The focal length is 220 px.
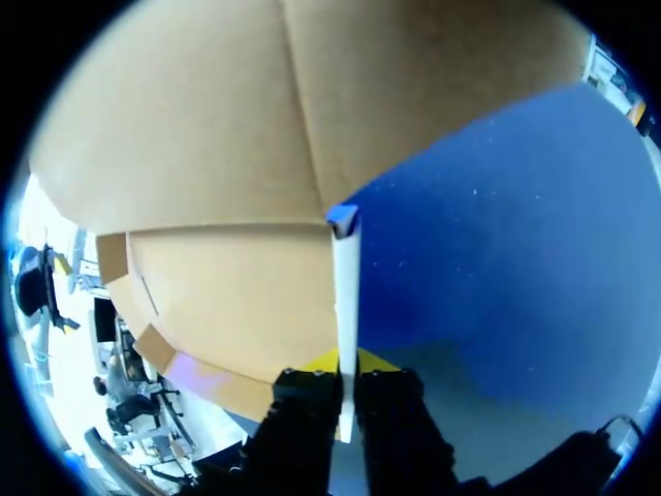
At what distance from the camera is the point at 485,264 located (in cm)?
14.0

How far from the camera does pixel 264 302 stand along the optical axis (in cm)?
11.5

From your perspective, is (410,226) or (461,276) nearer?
(461,276)

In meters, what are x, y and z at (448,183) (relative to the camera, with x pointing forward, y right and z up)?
(0.160, 0.088, 0.069)

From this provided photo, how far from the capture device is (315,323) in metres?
0.115

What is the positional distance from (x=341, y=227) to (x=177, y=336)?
20.7cm

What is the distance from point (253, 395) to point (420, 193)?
218mm

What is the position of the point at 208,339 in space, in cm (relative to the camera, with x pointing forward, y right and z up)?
(14.5, -11.3, -6.1)

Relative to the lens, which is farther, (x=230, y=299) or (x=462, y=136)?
(x=462, y=136)

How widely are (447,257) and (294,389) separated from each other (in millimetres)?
139

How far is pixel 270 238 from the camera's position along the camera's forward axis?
9.9cm

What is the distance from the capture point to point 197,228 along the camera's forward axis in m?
0.102

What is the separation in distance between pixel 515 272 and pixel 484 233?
4.0cm

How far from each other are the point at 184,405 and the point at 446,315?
2800 millimetres

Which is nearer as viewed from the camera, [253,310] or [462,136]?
[253,310]

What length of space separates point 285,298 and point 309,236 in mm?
38

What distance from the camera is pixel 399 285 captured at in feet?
0.542

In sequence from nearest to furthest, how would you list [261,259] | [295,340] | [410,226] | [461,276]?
[261,259] → [295,340] → [461,276] → [410,226]

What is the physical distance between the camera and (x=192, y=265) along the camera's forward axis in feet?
0.373

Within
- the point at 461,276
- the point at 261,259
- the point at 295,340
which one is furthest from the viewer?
the point at 461,276

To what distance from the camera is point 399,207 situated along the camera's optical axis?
6.87 inches

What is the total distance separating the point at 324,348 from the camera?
12.4cm

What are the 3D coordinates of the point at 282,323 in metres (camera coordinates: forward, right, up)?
(0.120, -0.037, -0.034)
